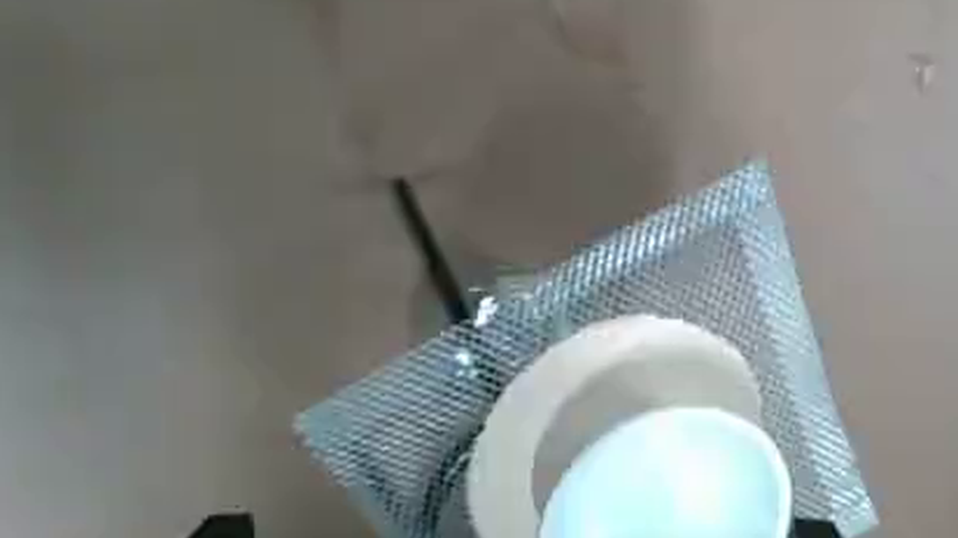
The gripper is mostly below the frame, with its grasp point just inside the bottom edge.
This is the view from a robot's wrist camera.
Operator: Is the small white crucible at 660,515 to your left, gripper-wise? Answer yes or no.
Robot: no
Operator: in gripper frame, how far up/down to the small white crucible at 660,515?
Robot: 0.9 inches down
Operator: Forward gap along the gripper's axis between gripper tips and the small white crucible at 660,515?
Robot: 2.4 inches
